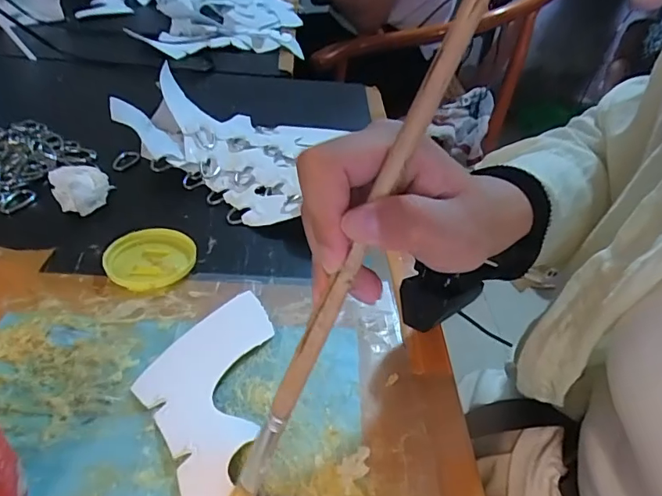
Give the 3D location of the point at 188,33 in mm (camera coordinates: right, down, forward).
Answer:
(-218, -327, 746)

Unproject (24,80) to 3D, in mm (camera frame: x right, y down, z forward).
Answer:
(-429, -233, 678)

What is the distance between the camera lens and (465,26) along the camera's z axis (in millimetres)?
170

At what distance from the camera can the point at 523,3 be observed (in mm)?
1065

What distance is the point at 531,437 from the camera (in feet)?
1.194

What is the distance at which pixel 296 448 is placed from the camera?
0.269m

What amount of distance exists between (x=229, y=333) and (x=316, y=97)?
445 millimetres

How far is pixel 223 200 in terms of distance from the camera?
1.439 ft

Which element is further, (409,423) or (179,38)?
(179,38)

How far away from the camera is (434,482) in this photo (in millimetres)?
263

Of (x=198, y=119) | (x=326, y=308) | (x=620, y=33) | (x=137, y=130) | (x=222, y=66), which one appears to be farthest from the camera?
(x=620, y=33)

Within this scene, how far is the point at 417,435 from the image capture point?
283 mm

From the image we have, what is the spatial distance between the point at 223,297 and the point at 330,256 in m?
0.181

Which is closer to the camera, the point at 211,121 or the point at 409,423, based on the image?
the point at 409,423

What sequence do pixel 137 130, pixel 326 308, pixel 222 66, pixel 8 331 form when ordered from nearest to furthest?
pixel 326 308 → pixel 8 331 → pixel 137 130 → pixel 222 66

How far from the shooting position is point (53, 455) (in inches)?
9.97

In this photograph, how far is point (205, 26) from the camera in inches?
29.63

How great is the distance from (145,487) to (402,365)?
17.0cm

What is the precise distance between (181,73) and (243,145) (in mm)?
233

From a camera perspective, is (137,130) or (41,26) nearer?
(137,130)

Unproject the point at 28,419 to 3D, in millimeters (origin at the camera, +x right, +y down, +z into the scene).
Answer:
(-170, 96, 267)

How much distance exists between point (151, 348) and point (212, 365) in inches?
1.67

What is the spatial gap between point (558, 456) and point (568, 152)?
0.217m
